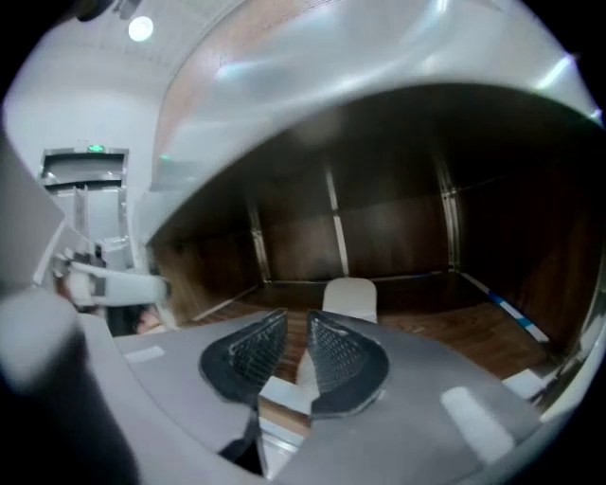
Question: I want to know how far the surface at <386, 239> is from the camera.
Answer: 16.1 in.

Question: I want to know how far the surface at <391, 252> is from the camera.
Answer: 16.1 in.

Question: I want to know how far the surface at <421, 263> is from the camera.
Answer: 14.7 in.

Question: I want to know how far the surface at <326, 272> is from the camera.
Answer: 20.1 in.

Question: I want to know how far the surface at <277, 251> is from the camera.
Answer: 23.0 in.

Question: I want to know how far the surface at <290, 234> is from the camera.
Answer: 21.6 in.

